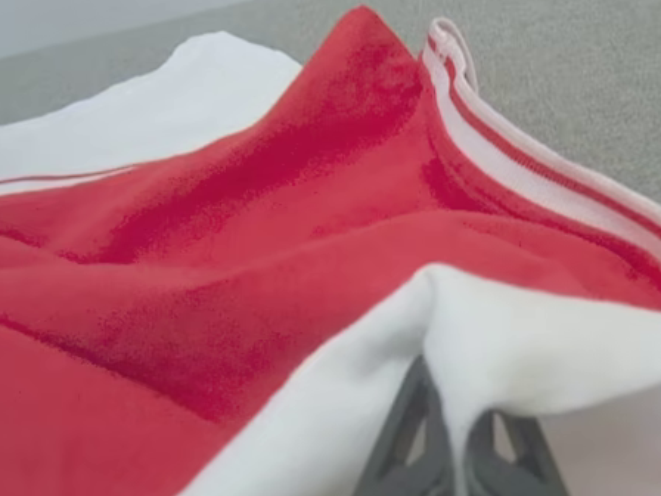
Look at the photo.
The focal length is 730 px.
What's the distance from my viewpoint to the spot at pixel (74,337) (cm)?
17 cm
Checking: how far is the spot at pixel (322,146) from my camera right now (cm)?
23 cm
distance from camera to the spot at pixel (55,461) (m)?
0.16 m
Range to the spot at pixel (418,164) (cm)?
22 cm
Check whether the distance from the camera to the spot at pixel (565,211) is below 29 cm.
yes
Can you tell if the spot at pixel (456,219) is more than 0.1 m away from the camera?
yes
